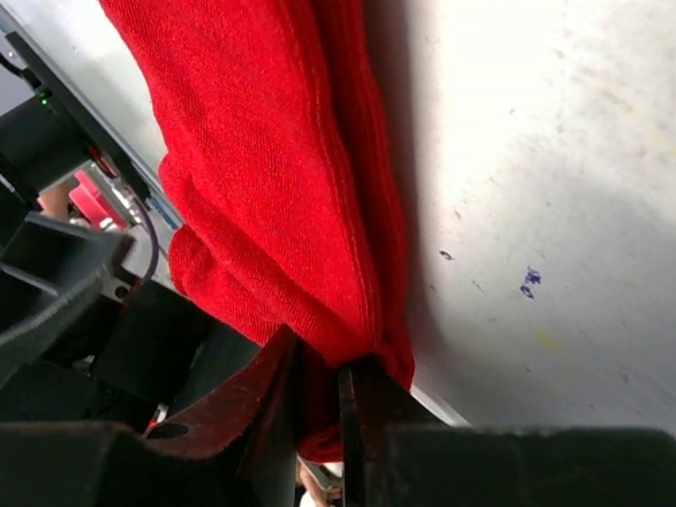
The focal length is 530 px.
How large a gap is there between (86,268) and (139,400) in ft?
0.329

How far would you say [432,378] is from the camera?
12.4 centimetres

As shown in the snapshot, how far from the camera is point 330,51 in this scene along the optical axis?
6.4cm

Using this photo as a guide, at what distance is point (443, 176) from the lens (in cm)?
6.5

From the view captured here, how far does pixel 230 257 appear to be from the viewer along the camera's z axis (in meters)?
0.130

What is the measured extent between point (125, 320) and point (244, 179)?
164 mm

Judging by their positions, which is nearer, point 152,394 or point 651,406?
point 651,406

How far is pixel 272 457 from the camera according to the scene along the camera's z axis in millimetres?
87

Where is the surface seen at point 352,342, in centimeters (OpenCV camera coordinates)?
(0.3, 1.8, 10.4)

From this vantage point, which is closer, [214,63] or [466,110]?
[466,110]

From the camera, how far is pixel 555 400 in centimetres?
8.0

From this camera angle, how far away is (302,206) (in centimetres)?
9.0

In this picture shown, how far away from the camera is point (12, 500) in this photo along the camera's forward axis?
31mm

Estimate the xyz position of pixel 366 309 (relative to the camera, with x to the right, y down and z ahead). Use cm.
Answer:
(0.5, 1.0, 9.3)

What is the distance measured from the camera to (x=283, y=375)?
0.340ft

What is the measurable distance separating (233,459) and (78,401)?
20.1 cm

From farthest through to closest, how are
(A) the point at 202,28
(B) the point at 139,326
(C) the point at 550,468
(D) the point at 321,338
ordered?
1. (B) the point at 139,326
2. (D) the point at 321,338
3. (A) the point at 202,28
4. (C) the point at 550,468

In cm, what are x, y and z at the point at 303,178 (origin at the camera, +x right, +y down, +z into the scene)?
(-0.5, -1.2, 8.4)

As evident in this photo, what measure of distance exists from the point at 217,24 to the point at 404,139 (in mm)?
32

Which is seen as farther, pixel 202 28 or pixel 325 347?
pixel 325 347

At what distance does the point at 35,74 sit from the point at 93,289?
319mm

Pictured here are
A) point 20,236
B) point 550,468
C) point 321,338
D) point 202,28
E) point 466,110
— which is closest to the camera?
point 550,468

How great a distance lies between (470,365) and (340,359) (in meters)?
0.026
